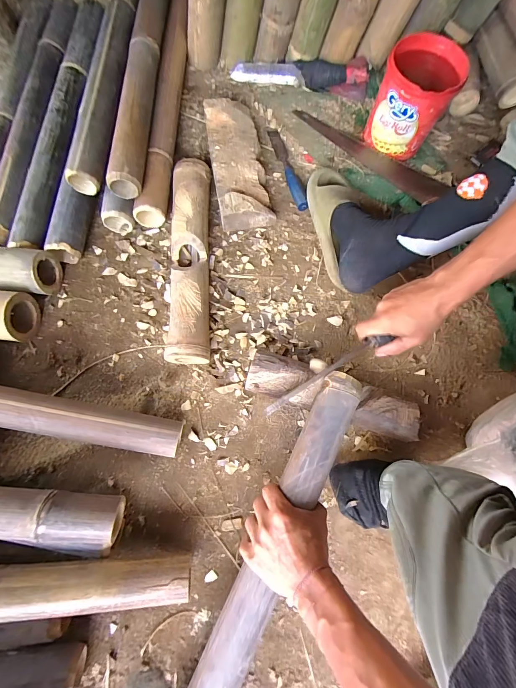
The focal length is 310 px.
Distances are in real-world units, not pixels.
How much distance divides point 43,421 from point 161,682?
0.38 m

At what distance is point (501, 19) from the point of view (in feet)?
2.16

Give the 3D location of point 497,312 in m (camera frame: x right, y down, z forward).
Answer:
(0.455, -0.059, 0.592)

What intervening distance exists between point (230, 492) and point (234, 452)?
0.196ft

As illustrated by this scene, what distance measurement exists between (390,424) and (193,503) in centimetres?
32.7

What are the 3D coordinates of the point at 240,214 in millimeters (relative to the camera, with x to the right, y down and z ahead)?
(-32, -240, 576)

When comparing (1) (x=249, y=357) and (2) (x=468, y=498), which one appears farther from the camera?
(1) (x=249, y=357)

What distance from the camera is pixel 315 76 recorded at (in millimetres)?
694

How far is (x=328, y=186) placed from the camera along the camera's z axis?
1.941ft

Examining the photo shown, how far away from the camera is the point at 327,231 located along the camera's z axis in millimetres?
585

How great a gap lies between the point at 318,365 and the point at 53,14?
0.98 m

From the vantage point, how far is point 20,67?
660mm

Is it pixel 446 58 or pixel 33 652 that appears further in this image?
pixel 446 58

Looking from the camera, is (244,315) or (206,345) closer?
(206,345)

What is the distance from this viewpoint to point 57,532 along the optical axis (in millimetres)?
371

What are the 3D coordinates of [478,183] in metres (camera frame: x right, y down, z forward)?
(0.307, -0.223, 0.434)

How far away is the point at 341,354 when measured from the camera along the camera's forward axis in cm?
56.4

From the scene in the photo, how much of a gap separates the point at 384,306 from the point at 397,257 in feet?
0.41

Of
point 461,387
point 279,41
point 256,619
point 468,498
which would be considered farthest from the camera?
point 279,41

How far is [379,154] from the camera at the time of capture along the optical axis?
0.68 meters

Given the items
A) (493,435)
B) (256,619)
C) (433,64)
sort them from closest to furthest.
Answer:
(256,619) < (493,435) < (433,64)

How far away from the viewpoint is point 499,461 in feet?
1.43

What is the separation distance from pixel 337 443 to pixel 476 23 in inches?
36.48
